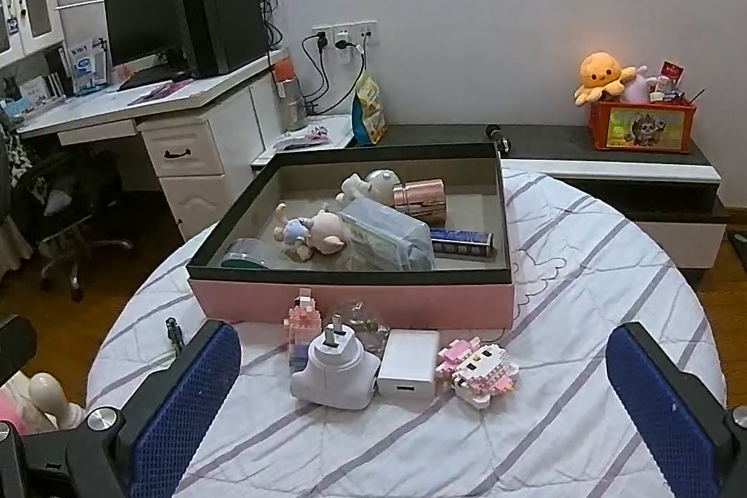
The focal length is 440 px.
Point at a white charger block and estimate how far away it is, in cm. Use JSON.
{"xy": [406, 374], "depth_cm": 28.5}
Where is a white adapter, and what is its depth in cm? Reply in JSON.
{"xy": [340, 374], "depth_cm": 26.8}
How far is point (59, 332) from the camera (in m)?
1.28
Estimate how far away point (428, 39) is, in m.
1.43
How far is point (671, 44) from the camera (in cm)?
125.0
